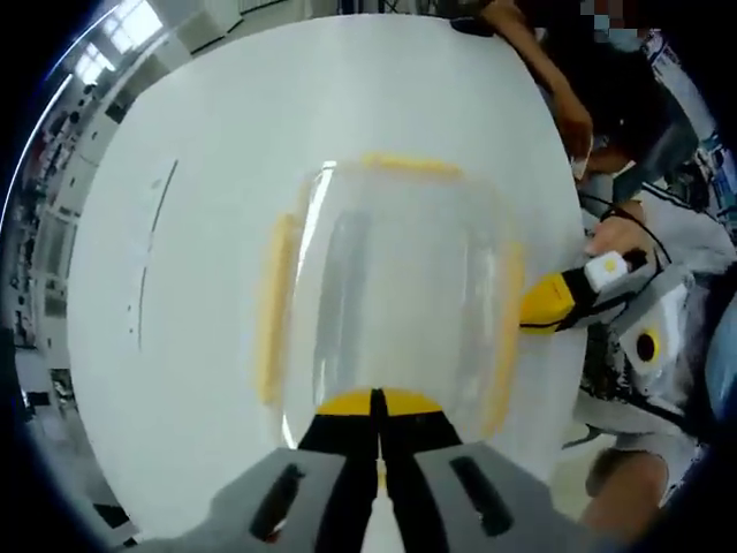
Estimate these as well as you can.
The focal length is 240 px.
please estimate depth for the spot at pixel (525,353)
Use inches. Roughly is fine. 7 inches.
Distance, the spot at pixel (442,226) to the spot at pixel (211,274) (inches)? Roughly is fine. 9 inches.
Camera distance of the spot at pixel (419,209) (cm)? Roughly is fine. 22 centimetres.
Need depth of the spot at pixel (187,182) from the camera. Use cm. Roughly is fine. 24 centimetres.
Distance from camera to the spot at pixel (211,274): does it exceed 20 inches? No.
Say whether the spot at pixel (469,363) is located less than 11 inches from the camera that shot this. Yes.
